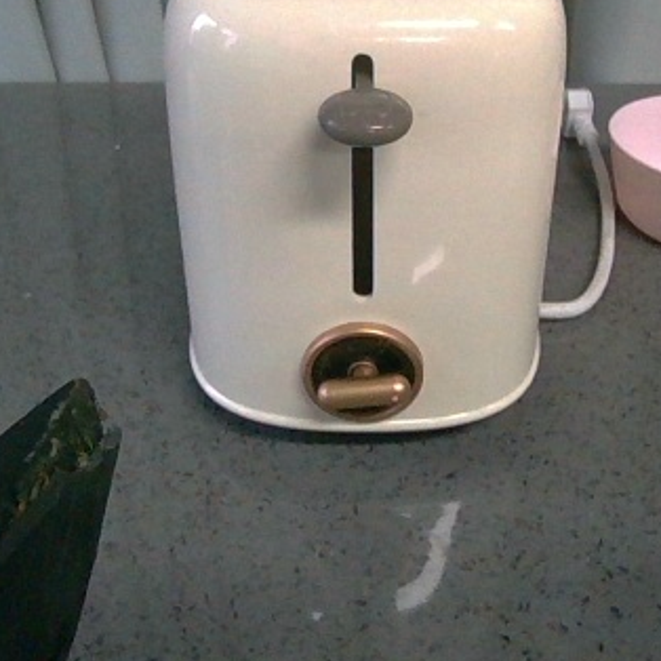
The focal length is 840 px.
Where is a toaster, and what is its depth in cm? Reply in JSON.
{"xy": [367, 102], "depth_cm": 21.2}
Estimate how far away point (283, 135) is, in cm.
23.5
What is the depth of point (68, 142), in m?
0.523
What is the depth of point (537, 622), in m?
0.241
